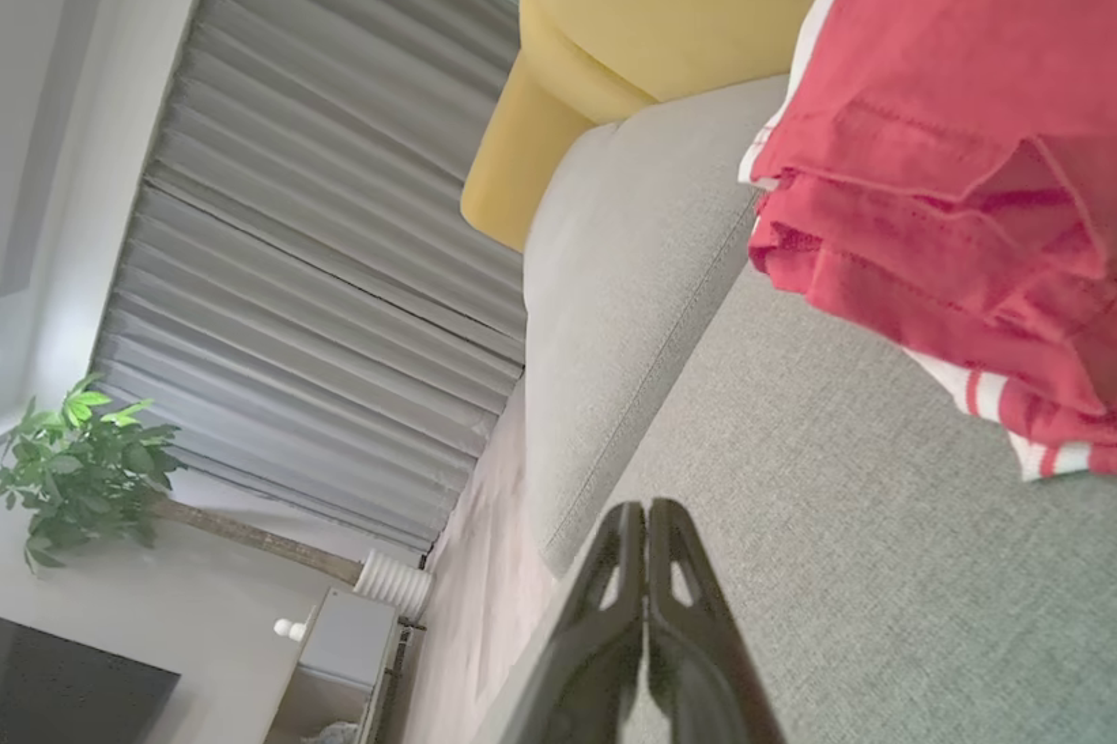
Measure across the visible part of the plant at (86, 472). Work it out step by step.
Real size: about 78.4 cm
Edge pixels: (51, 568), (113, 400)
Size in the image = sqrt((113 - 51)^2 + (568 - 400)^2) = 179 px
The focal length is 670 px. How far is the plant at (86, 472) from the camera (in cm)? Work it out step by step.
Depth = focal length * real size / size in the image = 670 * 78.4 / 179 = 293.5 cm
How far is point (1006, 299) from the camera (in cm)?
12.4
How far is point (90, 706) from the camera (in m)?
2.27
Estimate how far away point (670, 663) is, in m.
0.07
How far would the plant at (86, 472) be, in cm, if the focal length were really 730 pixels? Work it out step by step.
Depth = focal length * real size / size in the image = 730 * 78.4 / 179 = 319.7 cm
